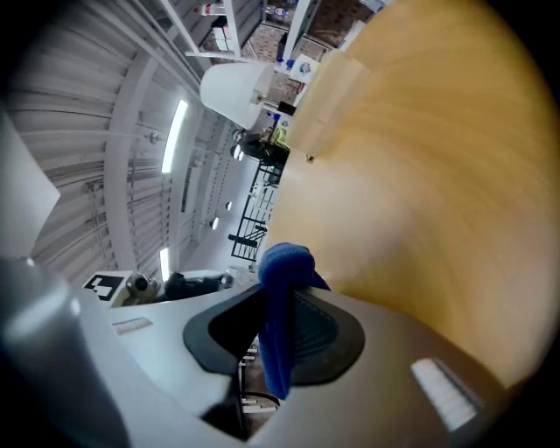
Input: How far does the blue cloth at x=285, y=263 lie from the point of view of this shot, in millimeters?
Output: Around 94mm
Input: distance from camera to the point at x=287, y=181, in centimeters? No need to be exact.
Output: Around 51cm
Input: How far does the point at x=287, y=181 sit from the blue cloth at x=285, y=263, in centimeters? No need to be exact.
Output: Around 46cm
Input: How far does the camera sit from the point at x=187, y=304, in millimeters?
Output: Around 61mm
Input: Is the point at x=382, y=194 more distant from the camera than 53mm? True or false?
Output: True
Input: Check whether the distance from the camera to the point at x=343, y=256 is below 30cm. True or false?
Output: True
